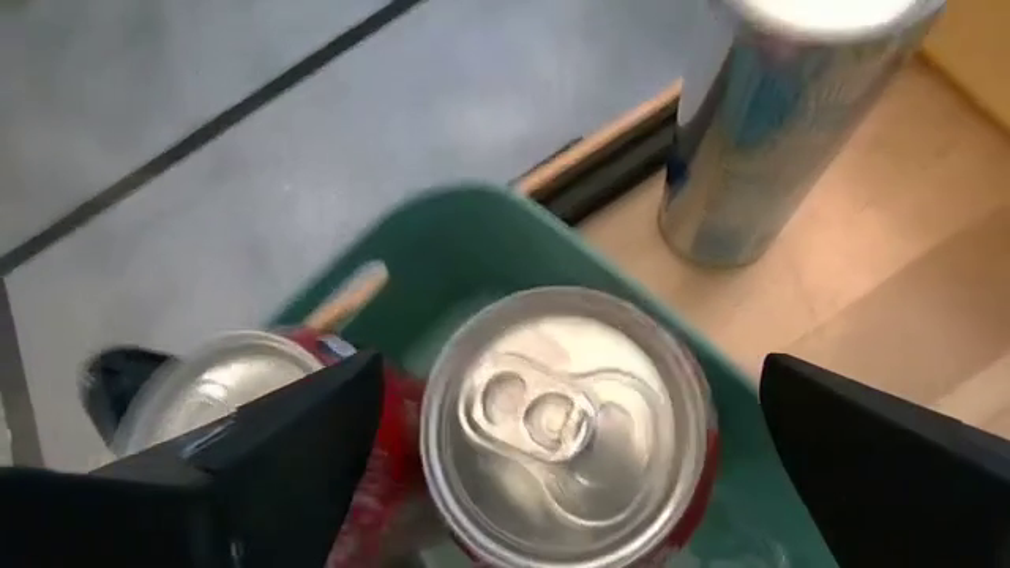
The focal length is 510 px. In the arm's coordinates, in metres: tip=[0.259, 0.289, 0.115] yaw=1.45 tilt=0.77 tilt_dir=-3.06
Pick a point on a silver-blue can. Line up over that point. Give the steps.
Silver-blue can: pixel (775, 128)
Spot straight below the gripper: (556, 377)
Gap right in the image ≈ 0.061 m
Gap up in the image ≈ 0.070 m
Image right, in the arm's axes = (cos(yaw), sin(yaw)) = (cos(1.45), sin(1.45)) = (0.121, 0.993)
Image up, in the arm's axes = (-sin(yaw), cos(yaw)) = (-0.993, 0.121)
Move = gap right * image right + gap up * image up = 0.061 * (0.121, 0.993) + 0.070 * (-0.993, 0.121) = (-0.062, 0.069) m
Target = tip + move = (0.259, 0.289) + (-0.062, 0.069) = (0.197, 0.358) m
Length of the move = sqrt((-0.062)^2 + 0.069^2) = 0.093 m
Lined up before the move (within 0.02 m)? 0.093 >= 0.02, so no
